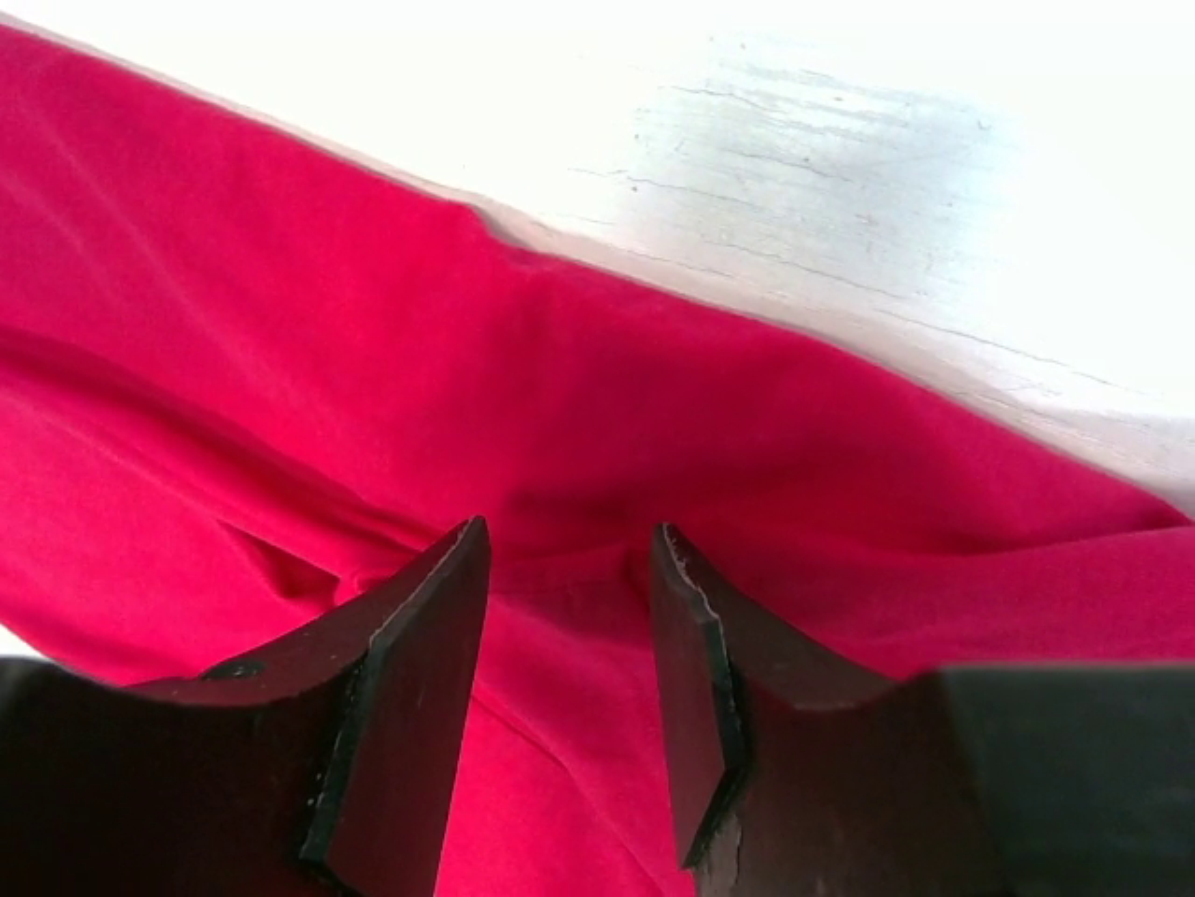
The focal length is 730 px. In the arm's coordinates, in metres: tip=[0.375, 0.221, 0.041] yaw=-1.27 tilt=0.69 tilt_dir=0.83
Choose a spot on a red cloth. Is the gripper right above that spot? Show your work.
Red cloth: at (281, 363)
Going straight down, the gripper lands at: (597, 513)
Gap right in the picture ~ -0.087 m
Gap up in the picture ~ 0.028 m
Picture right, in the arm's axes = (cos(yaw), sin(yaw)) = (cos(-1.27), sin(-1.27)) = (0.296, -0.955)
Picture up, in the arm's axes = (-sin(yaw), cos(yaw)) = (0.955, 0.296)
Move = gap right * picture right + gap up * picture up = -0.087 * (0.296, -0.955) + 0.028 * (0.955, 0.296) = (0.001, 0.091) m
Goal = tip + move = (0.375, 0.221) + (0.001, 0.091) = (0.376, 0.312) m
Distance to move = sqrt(0.001**2 + 0.091**2) = 0.091 m
Lined up (within 0.02 m)? 0.091 >= 0.02, so no
